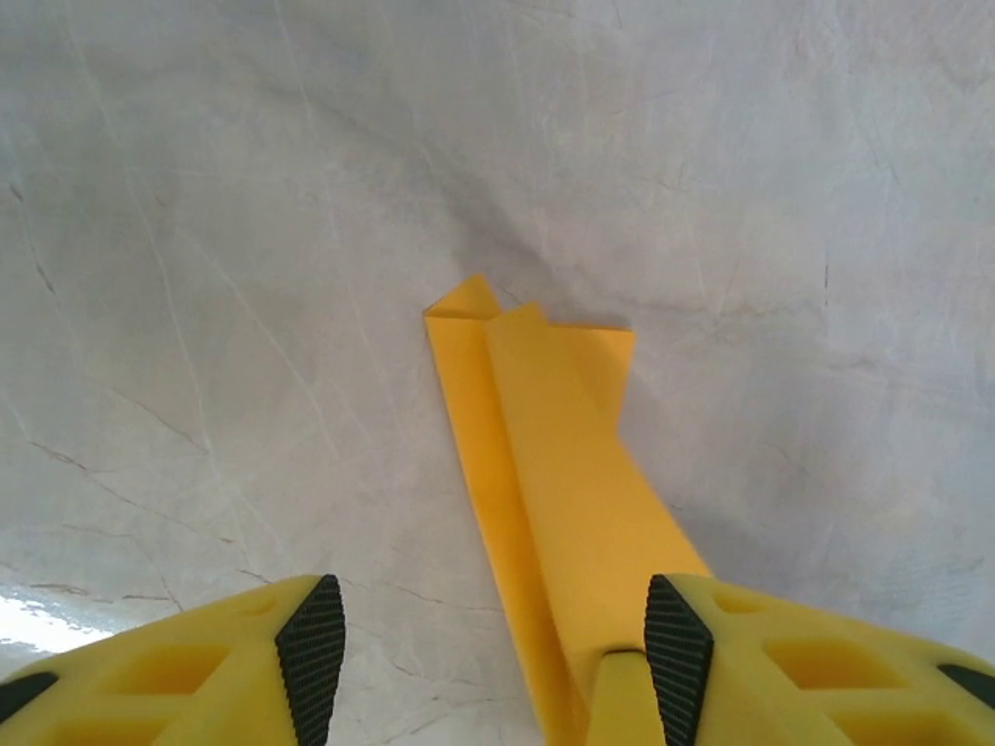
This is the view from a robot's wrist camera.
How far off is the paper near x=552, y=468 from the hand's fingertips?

Around 8 centimetres.

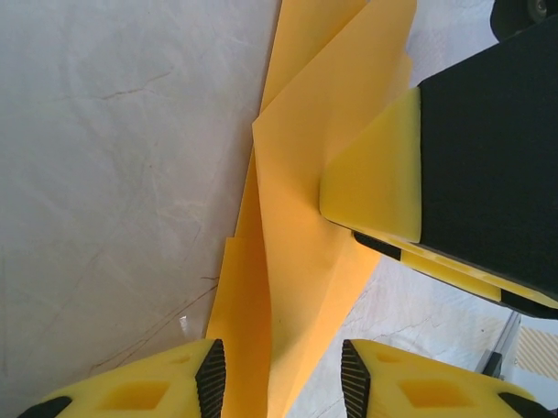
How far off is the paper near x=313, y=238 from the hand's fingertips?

Around 5 centimetres.

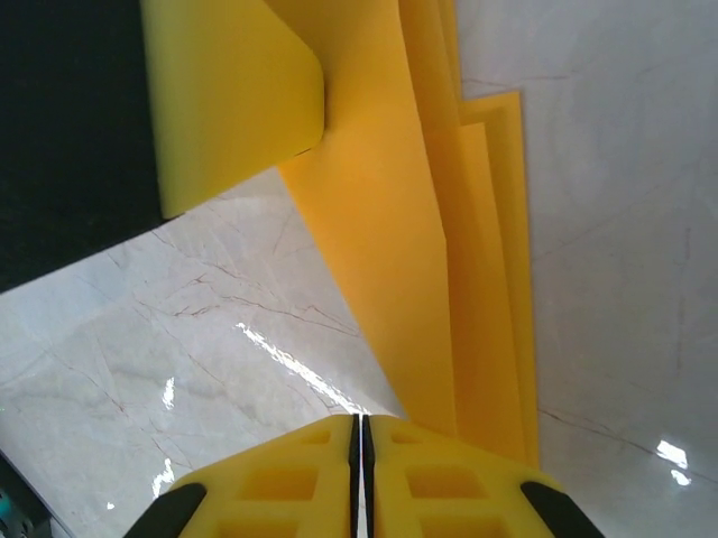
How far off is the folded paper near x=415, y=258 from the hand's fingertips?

Around 4 centimetres.

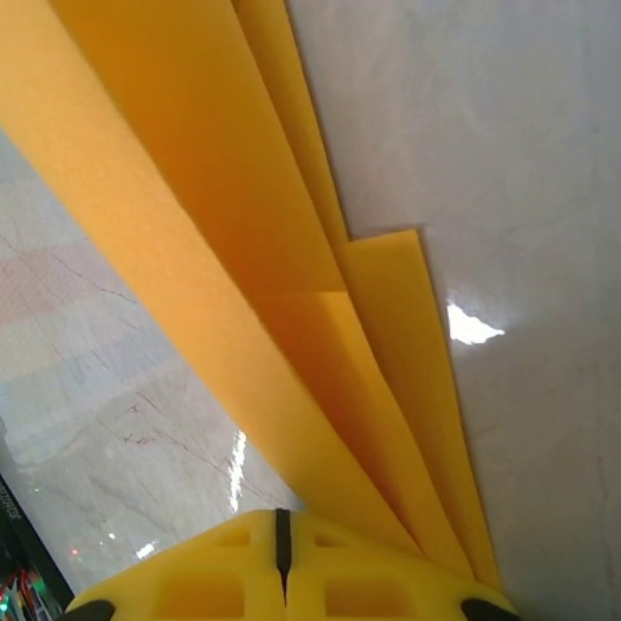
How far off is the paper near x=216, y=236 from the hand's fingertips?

Around 5 centimetres.

